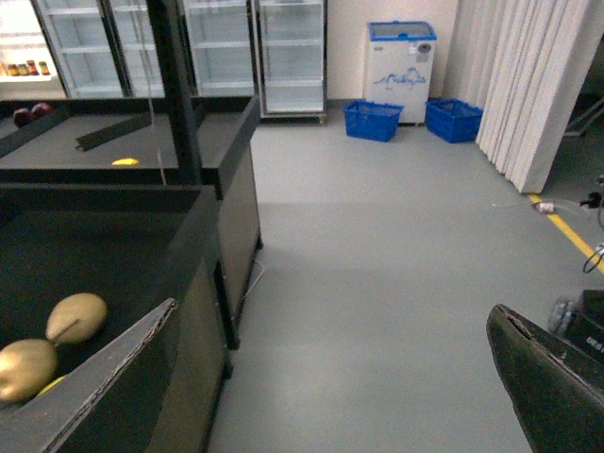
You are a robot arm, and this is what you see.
Query: What is the depth value of pixel (164, 373)?
Result: 8.9 cm.
Query: What's the range from the camera to pixel (148, 363)?
Result: 8.1 cm.
Query: What is the true 3D distance from pixel (127, 340) to pixel (110, 395)?
Result: 1.3 cm.
Query: Find the depth of pixel (110, 395).
Result: 7.0 cm.
